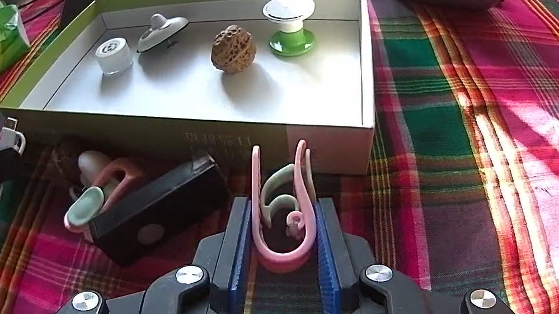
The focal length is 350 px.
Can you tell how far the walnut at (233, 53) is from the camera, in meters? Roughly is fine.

0.21 meters

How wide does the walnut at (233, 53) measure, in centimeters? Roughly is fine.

3 centimeters

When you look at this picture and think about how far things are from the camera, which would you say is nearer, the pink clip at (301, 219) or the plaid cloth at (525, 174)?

The pink clip

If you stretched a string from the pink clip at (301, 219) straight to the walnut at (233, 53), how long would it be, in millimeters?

131 millimeters

